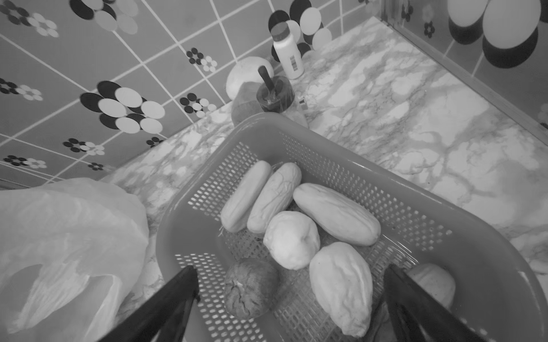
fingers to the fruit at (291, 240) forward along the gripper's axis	10.8 centimeters
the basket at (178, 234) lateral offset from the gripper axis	left by 17.2 centimeters
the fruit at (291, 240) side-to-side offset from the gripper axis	right by 0.6 centimeters
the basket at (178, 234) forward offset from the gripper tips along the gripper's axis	16.2 centimeters
